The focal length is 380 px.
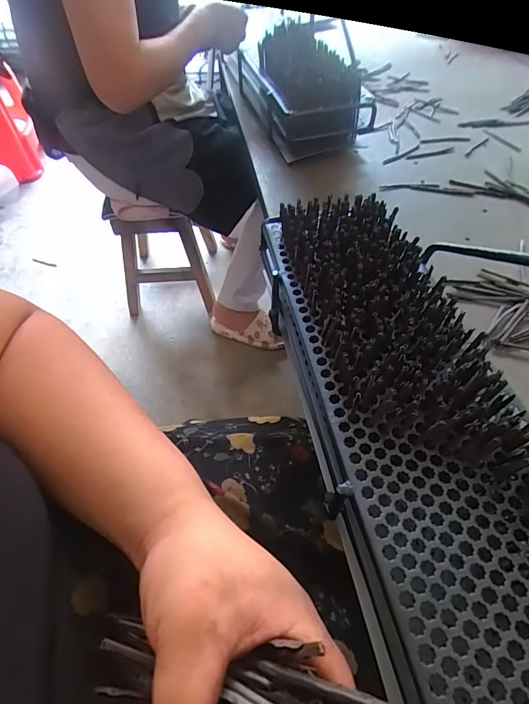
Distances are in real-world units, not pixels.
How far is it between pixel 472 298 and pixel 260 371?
624 millimetres

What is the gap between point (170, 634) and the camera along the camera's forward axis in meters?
0.15

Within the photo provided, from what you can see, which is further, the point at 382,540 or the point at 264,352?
the point at 264,352

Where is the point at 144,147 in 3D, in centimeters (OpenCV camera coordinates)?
(-24.2, -41.3, 77.4)

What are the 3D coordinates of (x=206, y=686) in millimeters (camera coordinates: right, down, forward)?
(-22, 128, 147)

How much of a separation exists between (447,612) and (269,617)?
0.11 m

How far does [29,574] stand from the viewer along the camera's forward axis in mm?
235

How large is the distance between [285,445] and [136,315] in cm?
82.5

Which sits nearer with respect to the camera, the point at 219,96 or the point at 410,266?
the point at 410,266

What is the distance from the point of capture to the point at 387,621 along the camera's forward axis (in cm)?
23.3

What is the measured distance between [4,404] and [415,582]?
26.7 centimetres

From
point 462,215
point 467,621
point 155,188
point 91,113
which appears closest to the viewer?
point 467,621

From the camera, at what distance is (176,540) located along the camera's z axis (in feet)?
0.62

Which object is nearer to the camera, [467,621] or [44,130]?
[467,621]

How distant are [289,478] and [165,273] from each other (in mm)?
777

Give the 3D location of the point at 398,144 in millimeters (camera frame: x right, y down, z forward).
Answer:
(241, -374, 690)

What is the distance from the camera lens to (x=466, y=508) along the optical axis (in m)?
0.24

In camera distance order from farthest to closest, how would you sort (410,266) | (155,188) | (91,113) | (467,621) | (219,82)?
(219,82) → (155,188) → (91,113) → (410,266) → (467,621)

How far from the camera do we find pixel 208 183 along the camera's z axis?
2.926 feet

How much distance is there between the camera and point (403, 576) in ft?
0.71

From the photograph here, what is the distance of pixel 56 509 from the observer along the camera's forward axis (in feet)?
0.80

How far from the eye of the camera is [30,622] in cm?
23.3
